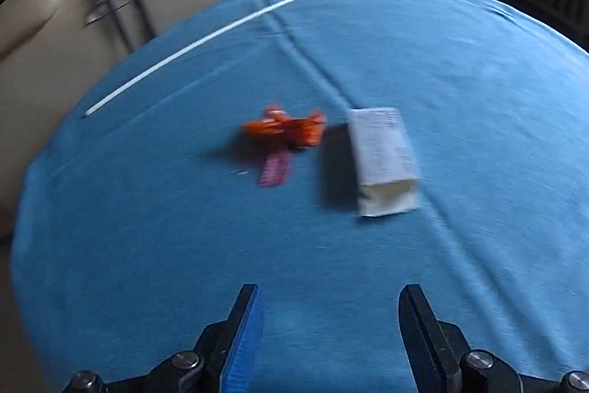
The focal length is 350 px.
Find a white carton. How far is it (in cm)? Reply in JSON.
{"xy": [383, 161], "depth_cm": 28.7}
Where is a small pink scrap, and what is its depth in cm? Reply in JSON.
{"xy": [275, 170], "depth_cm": 31.7}
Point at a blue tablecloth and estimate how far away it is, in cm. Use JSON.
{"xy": [530, 153], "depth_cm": 30.2}
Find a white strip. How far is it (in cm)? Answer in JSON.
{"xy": [209, 38], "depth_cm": 54.3}
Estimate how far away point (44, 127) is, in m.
0.689
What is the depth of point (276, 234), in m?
0.275
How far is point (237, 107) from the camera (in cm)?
38.9
